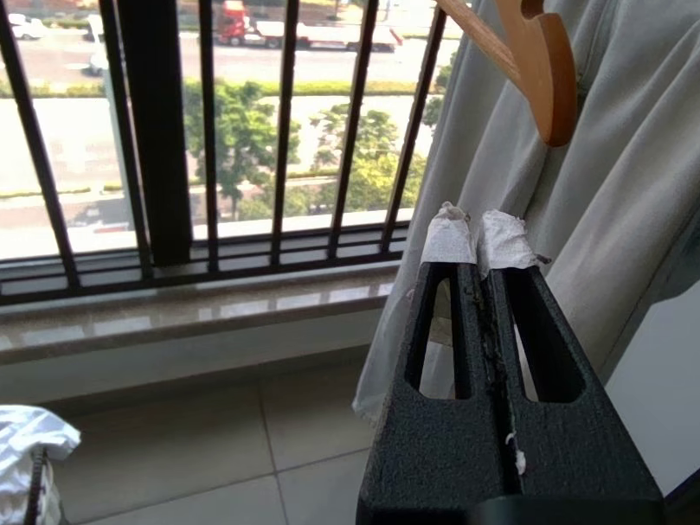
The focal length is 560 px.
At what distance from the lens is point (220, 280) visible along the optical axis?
1.077 meters

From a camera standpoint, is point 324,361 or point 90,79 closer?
point 90,79

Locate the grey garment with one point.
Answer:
(649,136)

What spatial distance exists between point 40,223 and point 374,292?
57.7 cm

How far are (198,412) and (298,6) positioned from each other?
754 millimetres

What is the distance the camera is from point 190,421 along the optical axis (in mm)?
1111

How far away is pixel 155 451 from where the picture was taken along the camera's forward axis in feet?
3.480

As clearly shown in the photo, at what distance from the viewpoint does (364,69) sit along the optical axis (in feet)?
3.017

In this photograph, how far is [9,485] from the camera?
0.729 m

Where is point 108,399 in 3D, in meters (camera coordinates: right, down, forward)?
(-0.440, 0.251, 1.103)

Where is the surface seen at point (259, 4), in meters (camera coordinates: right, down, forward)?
(-0.126, -0.360, 0.798)

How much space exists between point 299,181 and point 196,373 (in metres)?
0.416

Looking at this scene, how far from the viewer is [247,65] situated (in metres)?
0.870

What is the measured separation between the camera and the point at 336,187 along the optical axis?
1.086 metres

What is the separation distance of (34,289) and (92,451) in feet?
0.975

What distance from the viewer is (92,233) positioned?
1023mm
